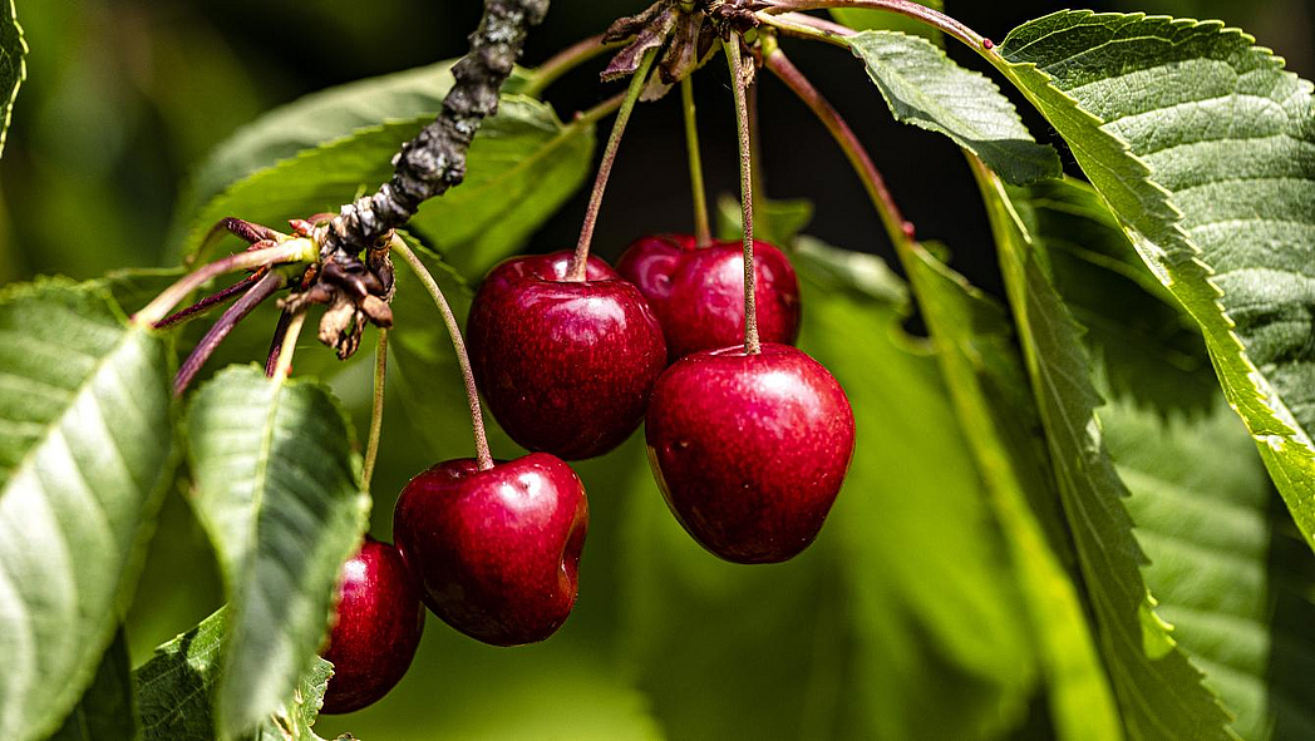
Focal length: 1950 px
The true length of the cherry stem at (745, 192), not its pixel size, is 3.6 cm.
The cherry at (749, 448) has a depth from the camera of 21.5 cm.
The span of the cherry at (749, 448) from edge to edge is 2.4 cm.
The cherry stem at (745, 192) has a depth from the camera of 22.4 cm.
